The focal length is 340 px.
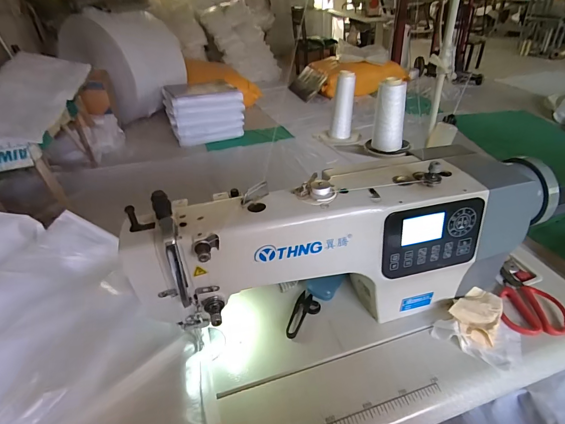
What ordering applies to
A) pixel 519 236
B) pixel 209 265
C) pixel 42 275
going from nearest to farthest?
pixel 209 265 → pixel 519 236 → pixel 42 275

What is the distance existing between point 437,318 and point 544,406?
0.332m

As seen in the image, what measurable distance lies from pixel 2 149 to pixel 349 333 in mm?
1978

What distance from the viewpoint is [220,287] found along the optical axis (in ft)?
1.390

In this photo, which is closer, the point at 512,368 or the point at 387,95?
the point at 512,368

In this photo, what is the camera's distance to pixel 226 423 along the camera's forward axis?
428mm

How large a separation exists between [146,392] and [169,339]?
0.251 feet

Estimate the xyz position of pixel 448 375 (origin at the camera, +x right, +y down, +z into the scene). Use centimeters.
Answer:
(23.4, 22.9, 45.5)

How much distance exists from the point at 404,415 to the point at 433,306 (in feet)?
0.612

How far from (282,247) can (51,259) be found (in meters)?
0.428

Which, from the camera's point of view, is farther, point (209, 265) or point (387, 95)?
point (387, 95)

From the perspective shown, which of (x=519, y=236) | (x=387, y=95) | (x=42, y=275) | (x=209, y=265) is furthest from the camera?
(x=387, y=95)

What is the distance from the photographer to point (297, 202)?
1.389 feet

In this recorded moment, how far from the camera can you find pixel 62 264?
60.7 centimetres

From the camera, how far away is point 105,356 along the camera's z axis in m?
0.471

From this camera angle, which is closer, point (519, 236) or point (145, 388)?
point (145, 388)

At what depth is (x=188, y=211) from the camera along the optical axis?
0.419m

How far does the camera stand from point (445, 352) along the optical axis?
1.576ft

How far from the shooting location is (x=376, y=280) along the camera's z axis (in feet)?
1.523

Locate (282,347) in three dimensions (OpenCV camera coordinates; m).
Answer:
(0.003, 0.203, 0.511)

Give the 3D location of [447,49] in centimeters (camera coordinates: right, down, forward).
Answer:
(34.0, -33.5, 66.9)

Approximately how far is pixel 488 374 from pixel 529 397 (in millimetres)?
302

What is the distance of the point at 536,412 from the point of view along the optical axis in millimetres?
619
